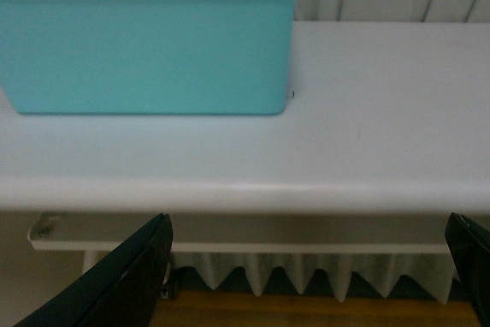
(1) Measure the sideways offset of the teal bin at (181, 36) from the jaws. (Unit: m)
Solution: 0.081 m left.
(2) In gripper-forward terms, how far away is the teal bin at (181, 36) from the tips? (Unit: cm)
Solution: 19.9 cm or so.
